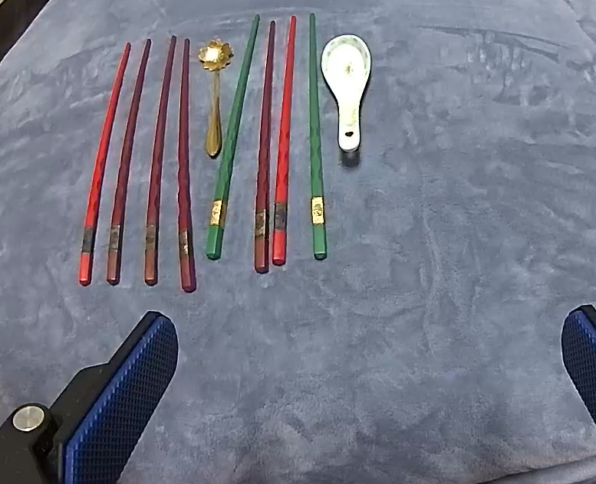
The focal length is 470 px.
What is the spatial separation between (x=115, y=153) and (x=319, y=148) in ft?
0.518

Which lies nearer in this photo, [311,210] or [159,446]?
[159,446]

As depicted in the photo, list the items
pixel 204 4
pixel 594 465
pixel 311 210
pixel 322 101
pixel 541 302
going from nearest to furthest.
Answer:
pixel 594 465 → pixel 541 302 → pixel 311 210 → pixel 322 101 → pixel 204 4

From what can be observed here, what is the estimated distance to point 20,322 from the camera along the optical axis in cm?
28.5

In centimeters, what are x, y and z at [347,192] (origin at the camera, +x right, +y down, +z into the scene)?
(3.1, -3.1, 29.9)

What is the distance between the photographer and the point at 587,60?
0.332m

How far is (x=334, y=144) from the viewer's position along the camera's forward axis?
319 millimetres

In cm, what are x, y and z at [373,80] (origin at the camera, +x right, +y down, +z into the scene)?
(5.6, -12.4, 34.5)

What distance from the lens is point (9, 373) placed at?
0.269 m

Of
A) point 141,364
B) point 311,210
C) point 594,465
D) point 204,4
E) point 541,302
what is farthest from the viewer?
point 204,4

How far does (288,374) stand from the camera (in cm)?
24.8

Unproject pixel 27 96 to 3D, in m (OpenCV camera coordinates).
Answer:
(-0.272, -0.131, 0.398)

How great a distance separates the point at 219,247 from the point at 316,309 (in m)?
0.072

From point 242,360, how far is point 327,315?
5.3 centimetres

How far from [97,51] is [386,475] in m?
0.431

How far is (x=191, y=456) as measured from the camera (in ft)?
0.772

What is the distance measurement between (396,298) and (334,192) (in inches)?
3.17

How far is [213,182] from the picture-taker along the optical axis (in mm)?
316

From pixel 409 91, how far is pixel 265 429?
0.831 ft

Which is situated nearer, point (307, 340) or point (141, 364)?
point (141, 364)

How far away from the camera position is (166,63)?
0.383 metres

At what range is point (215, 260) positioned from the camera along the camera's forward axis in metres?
0.289

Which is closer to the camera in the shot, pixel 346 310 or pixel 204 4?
pixel 346 310
